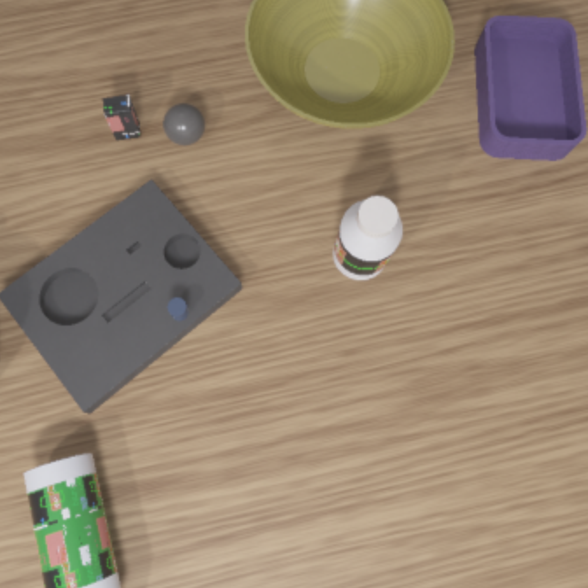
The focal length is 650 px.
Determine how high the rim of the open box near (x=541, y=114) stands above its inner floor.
29 mm

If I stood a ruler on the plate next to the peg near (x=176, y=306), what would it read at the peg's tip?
20 mm

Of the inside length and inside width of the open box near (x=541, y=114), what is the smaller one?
79 mm

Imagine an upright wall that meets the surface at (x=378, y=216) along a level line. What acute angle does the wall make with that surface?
90 degrees

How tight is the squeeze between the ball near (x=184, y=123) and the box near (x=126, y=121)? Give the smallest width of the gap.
24 mm

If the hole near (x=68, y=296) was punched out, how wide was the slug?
51 mm

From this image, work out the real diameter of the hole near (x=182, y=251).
33 mm

